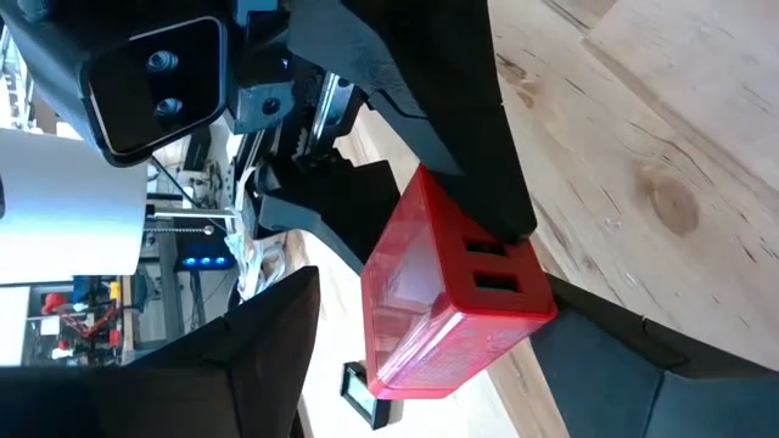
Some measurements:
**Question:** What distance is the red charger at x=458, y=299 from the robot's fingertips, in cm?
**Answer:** 3.2cm

